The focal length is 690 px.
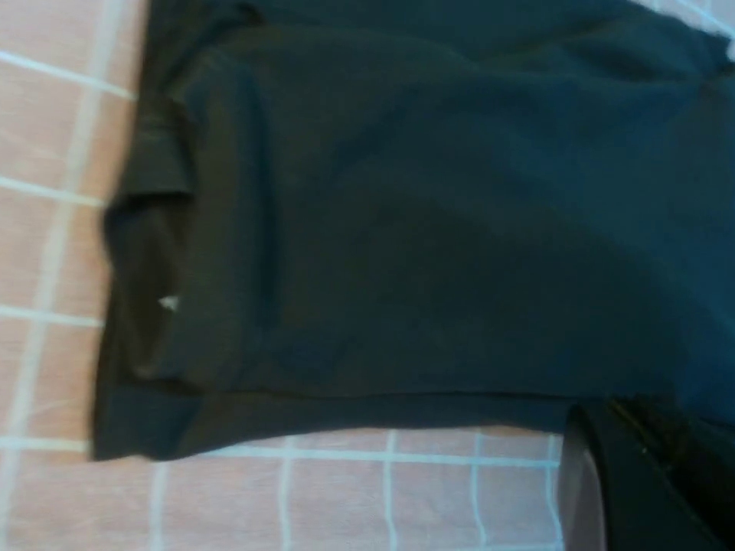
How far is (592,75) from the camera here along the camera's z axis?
346 millimetres

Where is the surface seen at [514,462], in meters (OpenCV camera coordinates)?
(0.071, 0.090, 0.333)

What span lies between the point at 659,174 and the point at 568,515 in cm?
29.6

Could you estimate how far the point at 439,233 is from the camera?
290mm

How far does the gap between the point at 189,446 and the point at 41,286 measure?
0.243 ft

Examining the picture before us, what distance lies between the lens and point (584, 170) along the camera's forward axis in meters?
0.338

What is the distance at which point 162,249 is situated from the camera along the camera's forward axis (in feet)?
0.773

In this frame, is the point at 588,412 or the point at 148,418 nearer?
the point at 588,412

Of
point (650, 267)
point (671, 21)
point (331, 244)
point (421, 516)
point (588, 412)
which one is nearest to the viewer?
point (588, 412)

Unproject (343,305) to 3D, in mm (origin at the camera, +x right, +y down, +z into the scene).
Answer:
(-9, 12, 271)

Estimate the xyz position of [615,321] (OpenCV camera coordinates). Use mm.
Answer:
(120, 23, 338)

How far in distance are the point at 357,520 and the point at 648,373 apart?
0.550 ft

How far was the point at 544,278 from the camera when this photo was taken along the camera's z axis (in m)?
0.317

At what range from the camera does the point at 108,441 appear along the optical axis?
0.758 ft

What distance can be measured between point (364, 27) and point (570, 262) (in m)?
0.141

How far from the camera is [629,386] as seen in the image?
1.129 ft

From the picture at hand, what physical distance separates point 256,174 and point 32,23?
3.43 inches

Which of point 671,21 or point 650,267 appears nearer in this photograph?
point 650,267

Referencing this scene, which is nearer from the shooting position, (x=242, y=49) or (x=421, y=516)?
(x=242, y=49)

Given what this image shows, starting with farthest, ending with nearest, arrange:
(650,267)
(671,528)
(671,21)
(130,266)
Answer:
(671,21) > (650,267) > (130,266) > (671,528)

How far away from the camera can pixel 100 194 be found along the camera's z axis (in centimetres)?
23.8

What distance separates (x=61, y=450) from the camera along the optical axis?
226mm

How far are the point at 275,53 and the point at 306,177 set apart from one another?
0.050 metres
